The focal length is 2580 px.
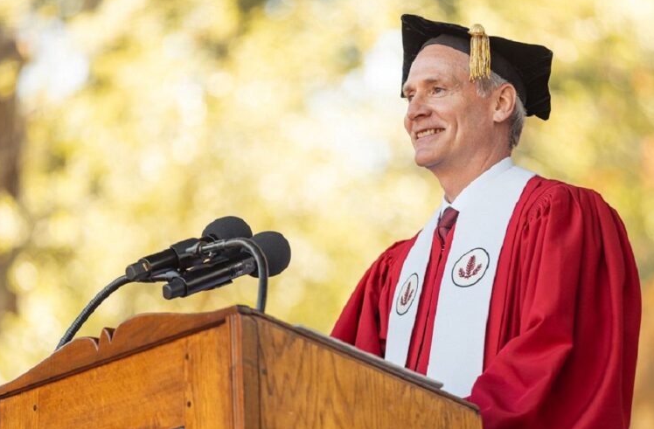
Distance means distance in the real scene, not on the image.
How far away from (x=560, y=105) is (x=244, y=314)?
53.8 ft

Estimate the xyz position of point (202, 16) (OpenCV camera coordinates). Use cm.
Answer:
(-109, -173, 2248)

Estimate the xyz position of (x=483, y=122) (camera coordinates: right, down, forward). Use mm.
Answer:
(480, -281, 7890)

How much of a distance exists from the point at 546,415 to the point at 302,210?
15.1 m

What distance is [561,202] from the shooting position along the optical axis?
6.83 metres

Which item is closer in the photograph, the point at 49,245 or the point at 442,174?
the point at 442,174

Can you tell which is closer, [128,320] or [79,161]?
[128,320]

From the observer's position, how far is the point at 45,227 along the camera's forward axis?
69.6 feet

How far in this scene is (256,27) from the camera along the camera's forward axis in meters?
22.5

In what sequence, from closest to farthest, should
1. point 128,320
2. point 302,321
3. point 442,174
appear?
point 128,320
point 442,174
point 302,321

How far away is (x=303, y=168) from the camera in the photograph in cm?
2127

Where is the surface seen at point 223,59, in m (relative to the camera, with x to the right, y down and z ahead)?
(-0.88, -1.31, 21.81)

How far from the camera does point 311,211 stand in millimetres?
20969

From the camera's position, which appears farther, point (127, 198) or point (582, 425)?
point (127, 198)

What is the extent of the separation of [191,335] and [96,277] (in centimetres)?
1592

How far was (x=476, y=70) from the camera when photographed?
7.92 m

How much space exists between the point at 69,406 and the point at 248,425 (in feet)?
2.90

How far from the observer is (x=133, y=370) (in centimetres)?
494

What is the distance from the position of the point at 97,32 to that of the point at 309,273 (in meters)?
2.90

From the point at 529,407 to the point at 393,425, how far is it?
2.61ft

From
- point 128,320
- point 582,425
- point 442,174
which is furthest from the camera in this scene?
point 442,174

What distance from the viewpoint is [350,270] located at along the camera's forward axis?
20.7 metres

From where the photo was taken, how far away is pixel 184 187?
21.2 metres
